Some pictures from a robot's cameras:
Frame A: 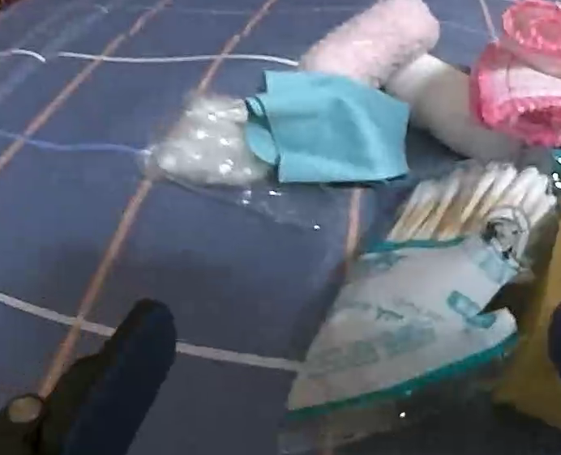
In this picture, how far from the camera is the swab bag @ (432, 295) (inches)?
Roughly 4.7 inches

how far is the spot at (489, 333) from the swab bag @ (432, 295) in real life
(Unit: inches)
Roughly 0.7 inches

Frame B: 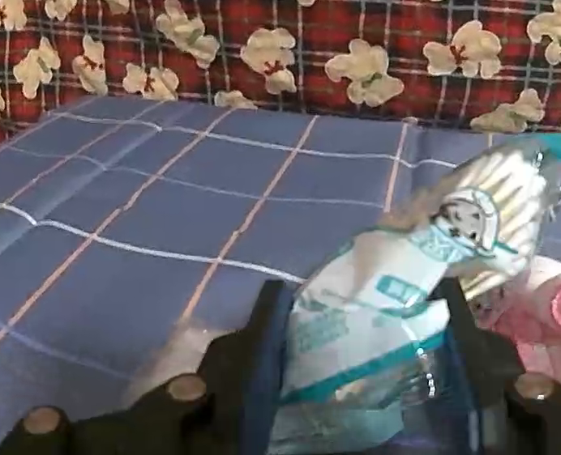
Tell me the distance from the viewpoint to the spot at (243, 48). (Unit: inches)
Roughly 18.8 inches

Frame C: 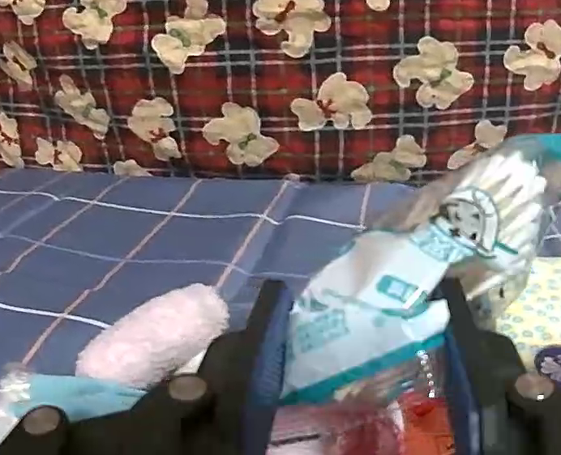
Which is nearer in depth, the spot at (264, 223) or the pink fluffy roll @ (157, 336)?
The pink fluffy roll @ (157, 336)

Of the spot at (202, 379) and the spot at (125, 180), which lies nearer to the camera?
The spot at (202, 379)

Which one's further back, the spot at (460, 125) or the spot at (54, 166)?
The spot at (54, 166)

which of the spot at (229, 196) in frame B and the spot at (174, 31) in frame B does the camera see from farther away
The spot at (174, 31) in frame B

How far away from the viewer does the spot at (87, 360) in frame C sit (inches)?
Roughly 8.3 inches

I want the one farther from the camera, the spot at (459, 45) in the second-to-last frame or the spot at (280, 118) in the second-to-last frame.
The spot at (280, 118) in the second-to-last frame

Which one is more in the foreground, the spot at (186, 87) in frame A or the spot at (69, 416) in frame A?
The spot at (69, 416) in frame A

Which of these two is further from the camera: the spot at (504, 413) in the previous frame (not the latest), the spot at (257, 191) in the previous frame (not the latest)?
The spot at (257, 191) in the previous frame (not the latest)

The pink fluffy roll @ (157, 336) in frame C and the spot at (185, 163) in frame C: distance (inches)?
Roughly 13.5 inches

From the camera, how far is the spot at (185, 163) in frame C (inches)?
Roughly 20.9 inches

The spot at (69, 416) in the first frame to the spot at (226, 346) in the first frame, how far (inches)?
Roughly 3.2 inches

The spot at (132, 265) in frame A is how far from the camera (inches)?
Roughly 7.0 inches

